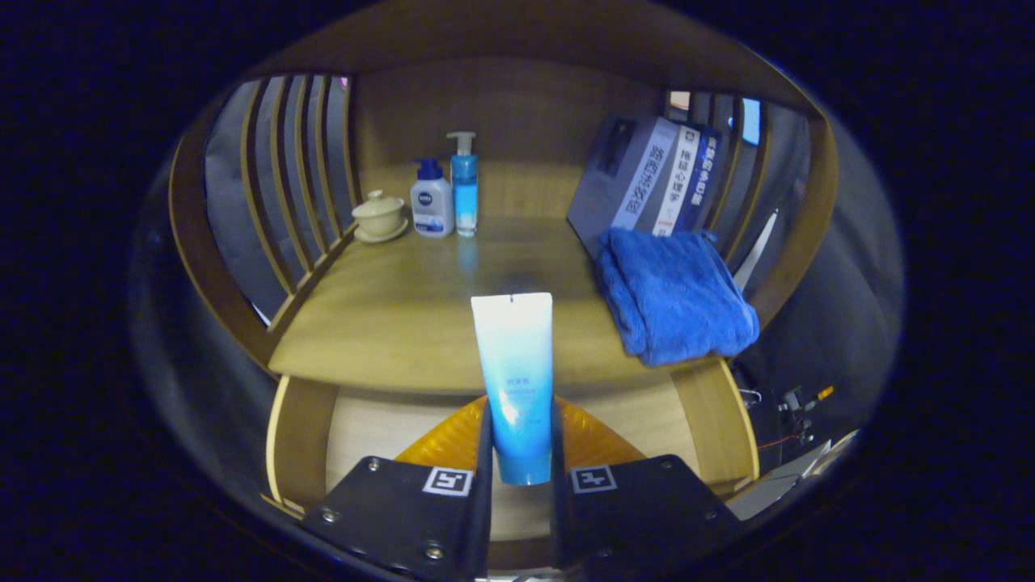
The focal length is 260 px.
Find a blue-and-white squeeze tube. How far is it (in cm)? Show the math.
Pixel: (514, 380)
Edge pixels: (486, 392), (553, 387)
Span in the image = √((553 - 486)² + (392 - 387)²) = 67 px
Actual span ≈ 3.0 cm
Distance = focal length × actual span / span in the image = 260 × 3.0 / 67 = 11.6 cm
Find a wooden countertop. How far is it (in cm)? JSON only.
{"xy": [405, 314], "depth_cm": 25.1}
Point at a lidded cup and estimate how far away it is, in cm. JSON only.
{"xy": [378, 214], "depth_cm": 31.7}
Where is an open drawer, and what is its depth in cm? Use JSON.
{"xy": [363, 423], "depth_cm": 25.5}
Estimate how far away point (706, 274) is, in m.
0.255
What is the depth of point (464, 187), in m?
0.342
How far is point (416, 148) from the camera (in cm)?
33.6
